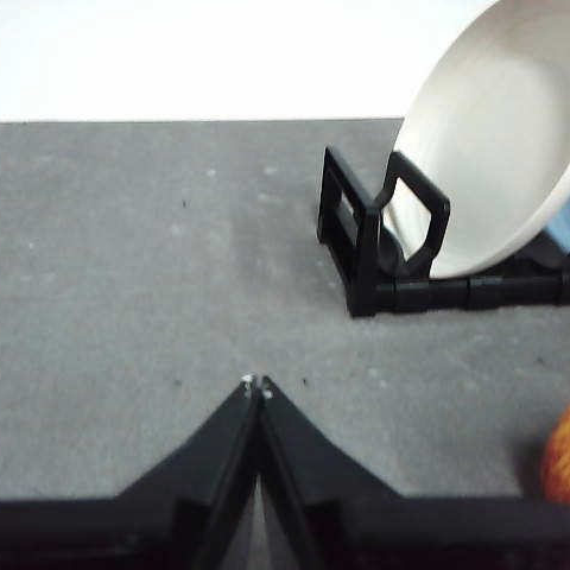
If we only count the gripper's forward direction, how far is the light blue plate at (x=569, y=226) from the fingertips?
30.3 centimeters
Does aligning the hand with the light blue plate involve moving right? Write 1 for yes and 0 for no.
1
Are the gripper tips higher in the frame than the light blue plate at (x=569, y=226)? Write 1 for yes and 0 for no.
0
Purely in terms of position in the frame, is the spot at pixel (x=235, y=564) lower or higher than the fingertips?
lower
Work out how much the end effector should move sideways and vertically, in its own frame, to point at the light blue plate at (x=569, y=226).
right: 24.6 centimeters, down: 3.4 centimeters
